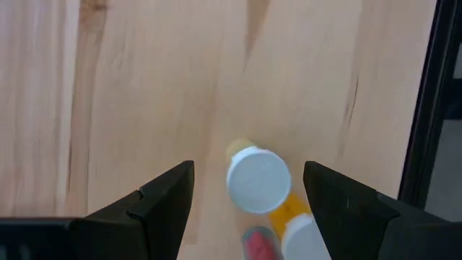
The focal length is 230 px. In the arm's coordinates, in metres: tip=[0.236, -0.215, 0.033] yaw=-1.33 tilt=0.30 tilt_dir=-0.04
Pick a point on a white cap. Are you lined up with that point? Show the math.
White cap: pixel (258, 184)
Where the gripper would land: (254, 172)
Error right in the picture ≈ 0.000 m
Error up in the picture ≈ -0.002 m
Picture right, in the arm's axes = (cos(yaw), sin(yaw)) = (cos(-1.33), sin(-1.33)) = (0.238, -0.971)
Picture up, in the arm's axes = (-sin(yaw), cos(yaw)) = (0.971, 0.238)
Move = error right · picture right + error up · picture up = 0.000 · (0.238, -0.971) + (-0.002) · (0.971, 0.238) = (-0.002, 0.000) m
New position = tip + move = (0.236, -0.215) + (-0.002, 0.000) = (0.234, -0.215) m
Distance to move = √((-0.002)² + 0.000²) = 0.002 m
Lined up (within 0.02 m)? 0.002 < 0.02, so yes
